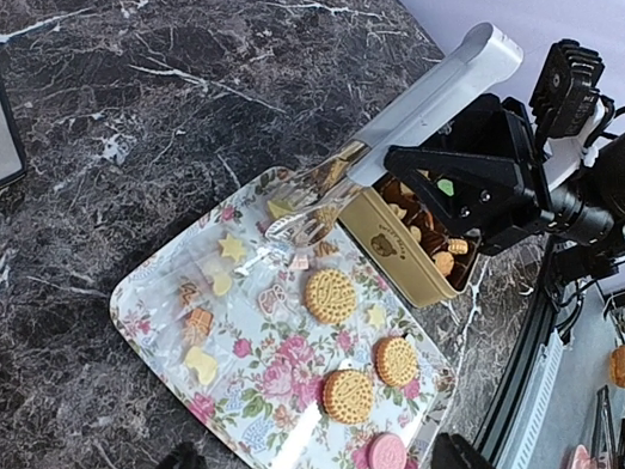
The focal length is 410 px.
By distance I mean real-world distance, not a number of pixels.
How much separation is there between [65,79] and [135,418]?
0.278m

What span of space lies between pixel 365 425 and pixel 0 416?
0.945 feet

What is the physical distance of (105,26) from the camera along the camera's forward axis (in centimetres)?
33.3

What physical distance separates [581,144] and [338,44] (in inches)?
16.44

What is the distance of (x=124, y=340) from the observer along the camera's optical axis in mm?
255

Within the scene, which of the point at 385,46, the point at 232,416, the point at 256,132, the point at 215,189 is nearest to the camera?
the point at 232,416

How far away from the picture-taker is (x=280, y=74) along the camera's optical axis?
0.445m

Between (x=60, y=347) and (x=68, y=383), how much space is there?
0.079 ft

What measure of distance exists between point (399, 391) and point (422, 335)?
0.063 metres

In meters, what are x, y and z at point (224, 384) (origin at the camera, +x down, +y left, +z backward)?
(0.108, 0.064, -0.279)

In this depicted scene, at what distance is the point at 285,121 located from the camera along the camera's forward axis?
420 millimetres

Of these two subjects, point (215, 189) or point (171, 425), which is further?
point (215, 189)

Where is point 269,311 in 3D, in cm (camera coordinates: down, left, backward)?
(6.1, 3.4, -32.3)

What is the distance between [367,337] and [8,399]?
29.9cm

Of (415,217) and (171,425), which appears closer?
(171,425)

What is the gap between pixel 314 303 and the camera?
13.36 inches

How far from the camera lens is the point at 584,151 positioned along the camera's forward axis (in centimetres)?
21.0

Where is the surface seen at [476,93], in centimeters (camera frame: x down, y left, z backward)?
(-7.8, -9.1, -20.7)

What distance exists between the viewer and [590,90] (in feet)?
0.553

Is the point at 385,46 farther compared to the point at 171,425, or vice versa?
the point at 385,46

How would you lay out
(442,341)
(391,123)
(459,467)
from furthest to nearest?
(442,341) > (391,123) > (459,467)

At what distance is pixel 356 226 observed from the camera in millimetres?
405

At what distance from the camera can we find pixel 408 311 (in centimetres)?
42.0
